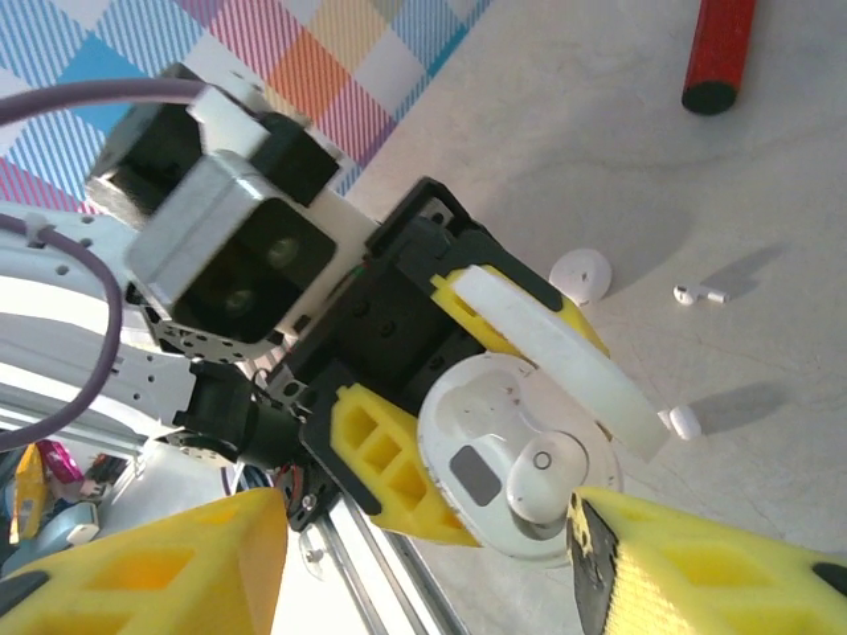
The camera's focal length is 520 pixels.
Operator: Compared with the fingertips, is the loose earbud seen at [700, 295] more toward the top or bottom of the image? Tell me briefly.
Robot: The loose earbud seen at [700, 295] is nearer the top of the image than the fingertips.
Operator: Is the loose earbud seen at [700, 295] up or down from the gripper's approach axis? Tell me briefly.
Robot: Move the gripper down.
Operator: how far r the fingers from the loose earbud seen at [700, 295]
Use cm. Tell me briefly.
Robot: Close to 33.0 cm.
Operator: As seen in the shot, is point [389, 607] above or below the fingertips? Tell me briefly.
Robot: Point [389, 607] appears below the fingertips in the shot.
